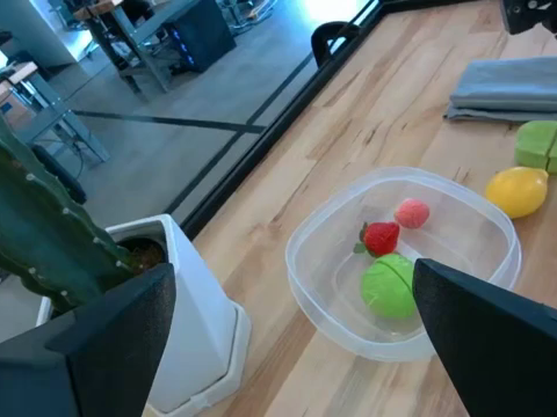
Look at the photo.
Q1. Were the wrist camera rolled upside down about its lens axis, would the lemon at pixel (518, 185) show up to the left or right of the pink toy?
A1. left

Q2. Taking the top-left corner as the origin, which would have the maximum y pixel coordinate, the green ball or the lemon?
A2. the green ball

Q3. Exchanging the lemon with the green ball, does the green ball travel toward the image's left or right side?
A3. right

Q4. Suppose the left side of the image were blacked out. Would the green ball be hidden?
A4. no

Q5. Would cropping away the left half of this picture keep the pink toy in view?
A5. yes

